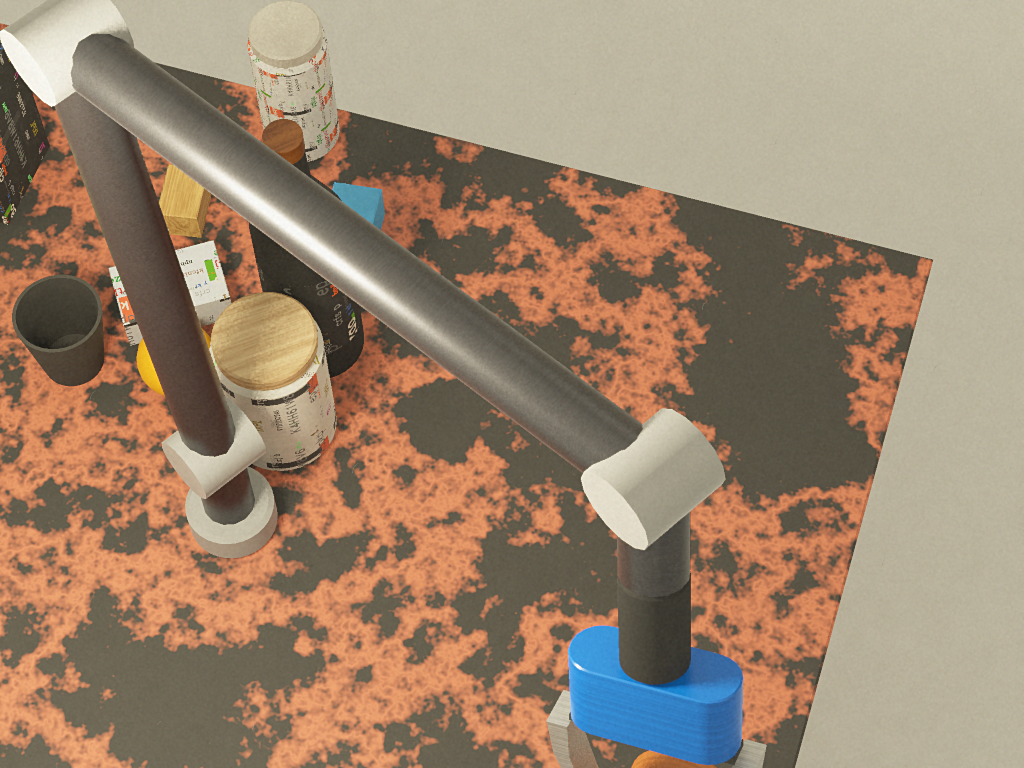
depth of the spot at pixel [1015, 214]
Report lengths in m. Format: JSON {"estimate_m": 2.95}
How far does the camera sit from the cup at pixel [62, 328], in m? Format: JSON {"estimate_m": 2.00}
Please tell me the depth of the jar at pixel [276, 376] as seen from the camera. Report lengths in m. Format: JSON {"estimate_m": 1.82}
